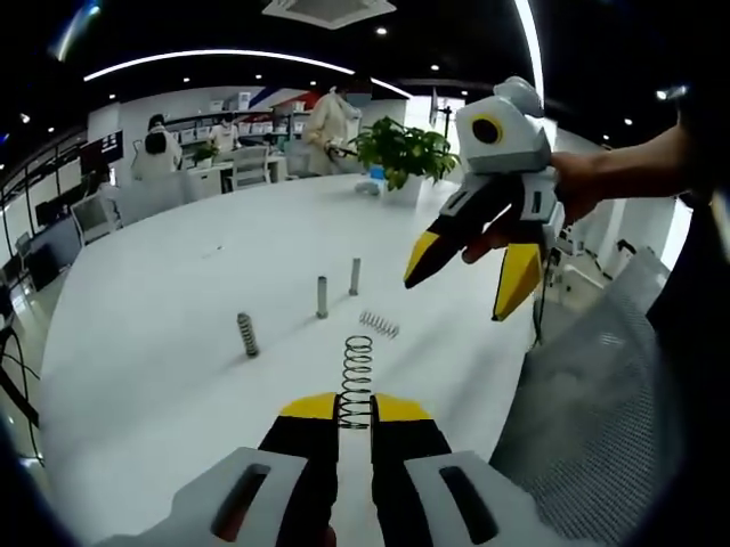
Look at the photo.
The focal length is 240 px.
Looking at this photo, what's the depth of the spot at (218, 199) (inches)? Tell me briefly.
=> The spot at (218, 199) sits 33.5 inches from the camera.
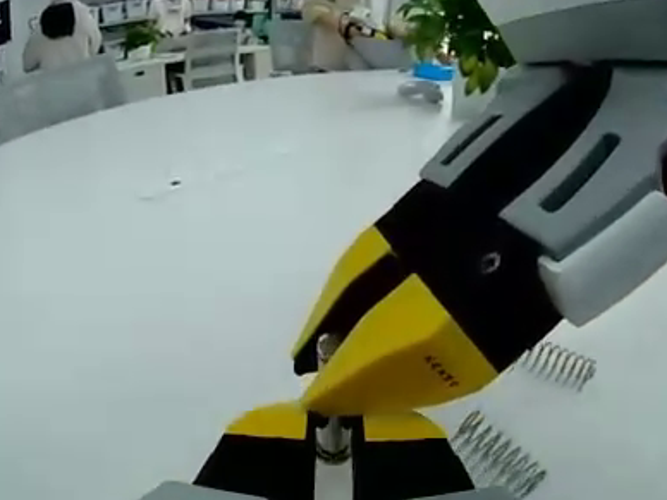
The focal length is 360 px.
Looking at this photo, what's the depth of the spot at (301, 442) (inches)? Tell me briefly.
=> The spot at (301, 442) sits 3.1 inches from the camera.
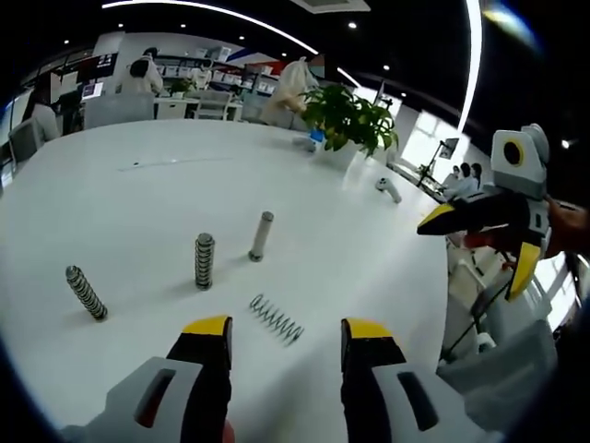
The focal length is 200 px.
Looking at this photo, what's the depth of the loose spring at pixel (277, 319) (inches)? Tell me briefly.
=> The loose spring at pixel (277, 319) sits 6.4 inches from the camera.
